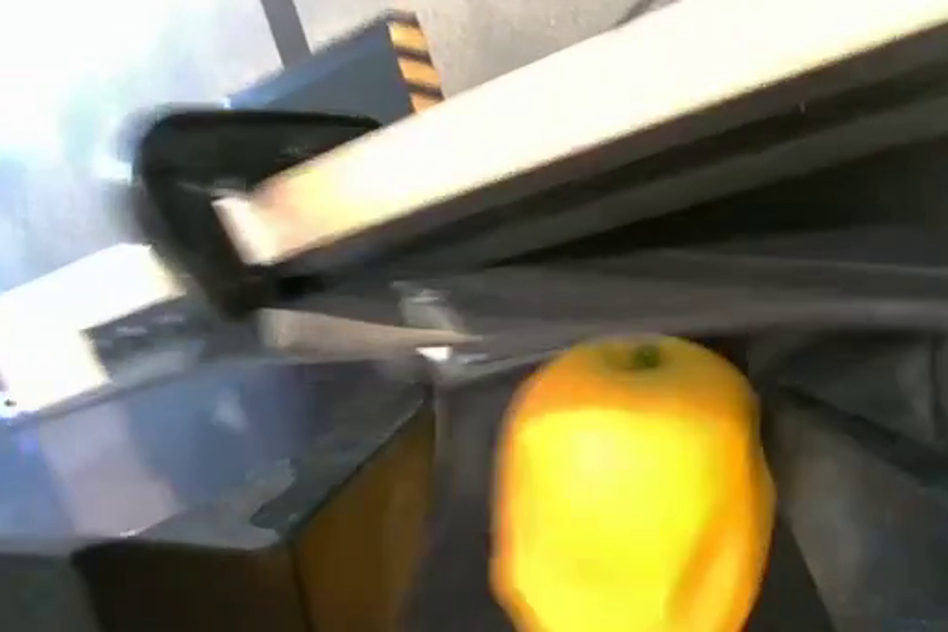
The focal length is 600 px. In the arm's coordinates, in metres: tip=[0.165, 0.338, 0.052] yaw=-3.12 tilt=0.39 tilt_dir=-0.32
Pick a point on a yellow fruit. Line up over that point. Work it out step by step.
Yellow fruit: at (634, 496)
Where the gripper would land: (601, 409)
Gap right in the image ≈ 0.010 m
Gap up in the image ≈ -0.007 m
Image right, in the arm's axes = (cos(yaw), sin(yaw)) = (cos(-3.12), sin(-3.12)) = (-1.000, -0.022)
Image up, in the arm's axes = (-sin(yaw), cos(yaw)) = (0.022, -1.000)
Move = gap right * image right + gap up * image up = 0.010 * (-1.000, -0.022) + (-0.007) * (0.022, -1.000) = (-0.010, 0.007) m
Goal = tip + move = (0.165, 0.338) + (-0.010, 0.007) = (0.155, 0.345) m
Distance to move = sqrt((-0.010)^2 + 0.007^2) = 0.012 m
Lined up already (within 0.02 m)? 0.012 < 0.02, so yes
